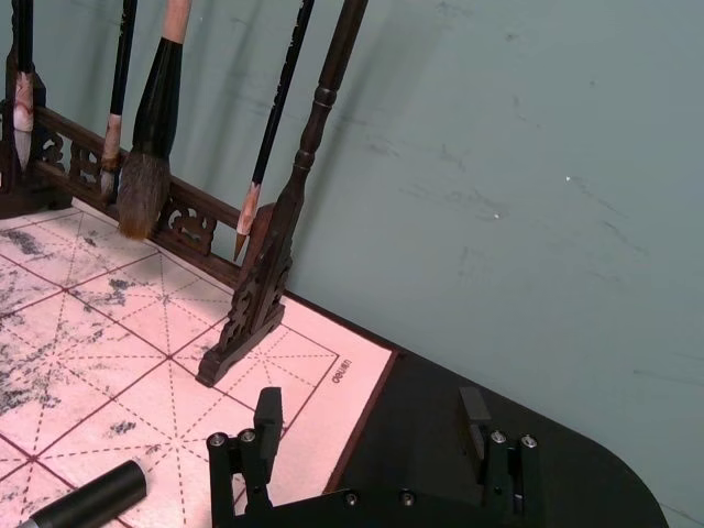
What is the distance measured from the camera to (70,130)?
33.8cm

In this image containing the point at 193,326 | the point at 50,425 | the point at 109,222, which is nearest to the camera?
the point at 50,425

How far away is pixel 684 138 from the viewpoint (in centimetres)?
31.8

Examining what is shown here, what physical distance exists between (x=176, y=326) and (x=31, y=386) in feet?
0.34

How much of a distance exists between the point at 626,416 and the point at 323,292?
1.007 ft

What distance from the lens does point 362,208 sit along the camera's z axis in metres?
0.41

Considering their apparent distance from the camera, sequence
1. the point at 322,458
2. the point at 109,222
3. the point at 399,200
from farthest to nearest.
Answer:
the point at 109,222
the point at 399,200
the point at 322,458

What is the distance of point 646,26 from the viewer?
0.30 metres

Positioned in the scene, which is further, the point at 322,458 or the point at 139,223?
the point at 139,223

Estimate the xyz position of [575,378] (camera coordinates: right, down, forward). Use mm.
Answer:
(210, 107, 399)

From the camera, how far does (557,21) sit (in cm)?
31.7

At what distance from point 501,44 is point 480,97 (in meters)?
0.04

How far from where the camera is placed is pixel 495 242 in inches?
15.03

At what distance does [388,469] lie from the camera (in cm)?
29.1

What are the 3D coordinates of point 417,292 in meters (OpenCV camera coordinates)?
(0.065, 0.027, 0.416)

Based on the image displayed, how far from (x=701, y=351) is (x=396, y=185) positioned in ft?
0.96

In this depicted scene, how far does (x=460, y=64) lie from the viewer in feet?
1.13

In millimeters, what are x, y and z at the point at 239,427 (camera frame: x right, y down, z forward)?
(-72, 106, 281)

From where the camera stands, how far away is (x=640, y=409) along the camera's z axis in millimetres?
391

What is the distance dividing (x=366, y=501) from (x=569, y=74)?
341mm

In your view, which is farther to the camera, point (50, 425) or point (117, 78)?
point (117, 78)

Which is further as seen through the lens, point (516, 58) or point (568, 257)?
point (568, 257)

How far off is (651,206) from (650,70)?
0.10m
